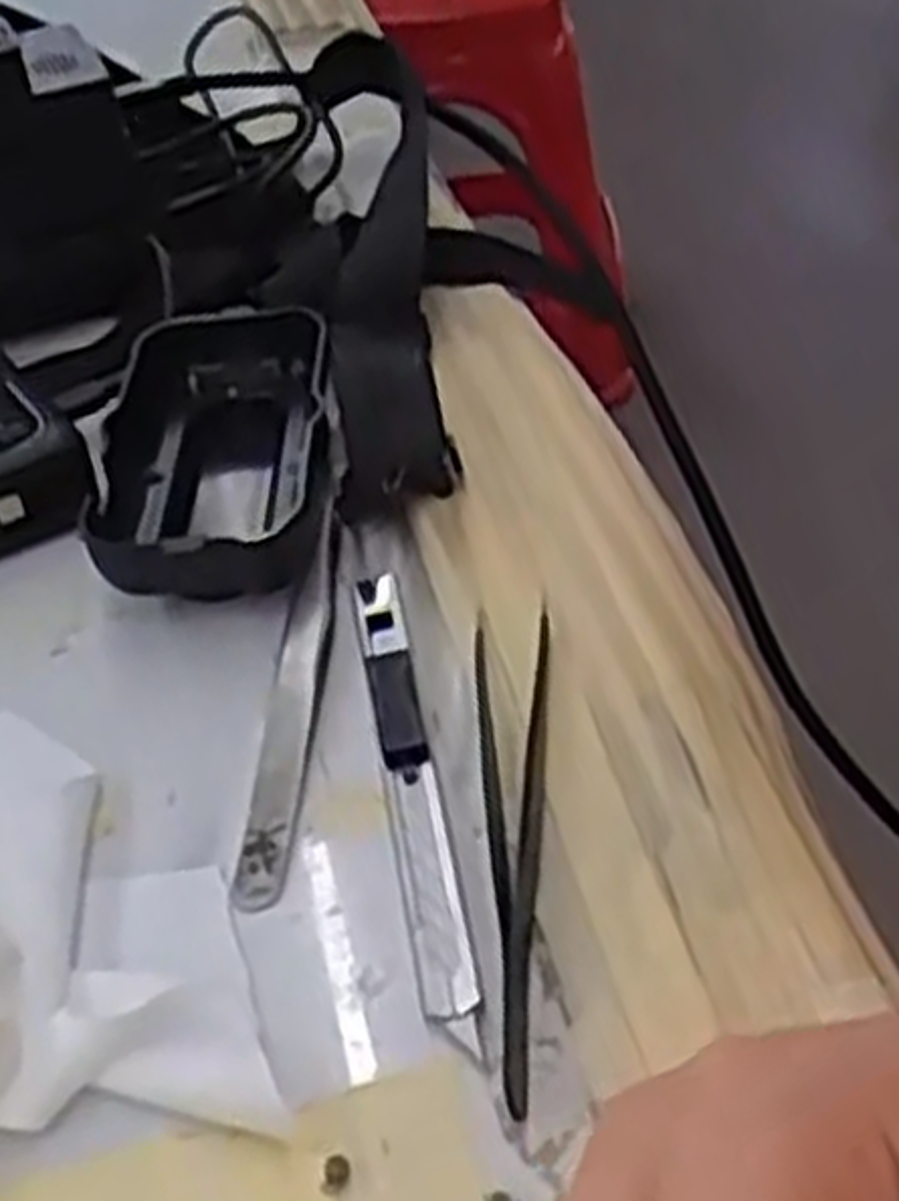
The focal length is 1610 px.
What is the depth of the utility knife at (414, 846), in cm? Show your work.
Opposite edges: (374, 576), (461, 1046)
Real span across the line of sight ≈ 9.9 cm
Span in pixels = √((461 − 374)² + (1046 − 576)²) = 478 px
Distance = focal length × real span ÷ span in pixels = 1610 × 9.9 ÷ 478 = 33.3 cm
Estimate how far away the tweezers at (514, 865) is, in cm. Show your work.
Opposite edges: (546, 611), (514, 1120)
Real span across the line of sight ≈ 10.0 cm
Span in pixels = √((546 − 514)² + (1120 − 611)²) = 510 px
Distance = focal length × real span ÷ span in pixels = 1610 × 10.0 ÷ 510 = 31.6 cm
